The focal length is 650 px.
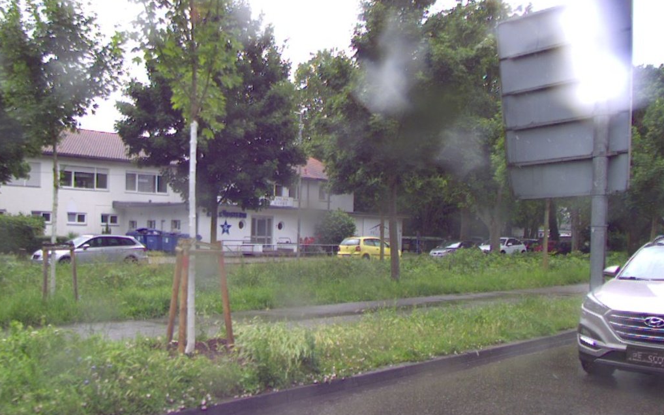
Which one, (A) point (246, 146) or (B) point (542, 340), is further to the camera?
(A) point (246, 146)

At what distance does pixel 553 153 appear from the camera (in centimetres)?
1665

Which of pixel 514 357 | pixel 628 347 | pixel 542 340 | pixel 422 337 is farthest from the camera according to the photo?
pixel 542 340

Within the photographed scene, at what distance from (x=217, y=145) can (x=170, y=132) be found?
1.69m

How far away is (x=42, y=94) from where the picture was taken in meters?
10.6

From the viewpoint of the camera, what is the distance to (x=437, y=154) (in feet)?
55.9

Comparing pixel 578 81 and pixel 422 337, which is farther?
pixel 578 81

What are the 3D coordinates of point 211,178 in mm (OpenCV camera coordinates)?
(-4388, -1034, 23197)

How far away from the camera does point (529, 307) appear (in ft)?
41.7

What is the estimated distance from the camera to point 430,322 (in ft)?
33.7

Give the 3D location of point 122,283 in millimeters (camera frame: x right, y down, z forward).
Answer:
(-4267, 1488, 12736)

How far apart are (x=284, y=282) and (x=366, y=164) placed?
135 inches

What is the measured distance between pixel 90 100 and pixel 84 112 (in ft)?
1.48

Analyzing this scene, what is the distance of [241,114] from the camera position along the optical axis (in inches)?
862

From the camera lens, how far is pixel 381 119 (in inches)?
593

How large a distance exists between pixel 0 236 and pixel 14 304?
2739cm

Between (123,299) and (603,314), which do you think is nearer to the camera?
(603,314)

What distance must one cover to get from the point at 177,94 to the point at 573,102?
1163cm

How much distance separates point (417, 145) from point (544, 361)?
689cm

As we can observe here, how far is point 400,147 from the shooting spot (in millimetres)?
17189

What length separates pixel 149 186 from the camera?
49.0 meters

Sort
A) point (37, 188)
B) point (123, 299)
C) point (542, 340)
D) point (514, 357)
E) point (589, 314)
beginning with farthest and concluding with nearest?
point (37, 188) > point (123, 299) > point (542, 340) > point (514, 357) > point (589, 314)

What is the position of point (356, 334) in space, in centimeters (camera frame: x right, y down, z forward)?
(28, 148, 794)
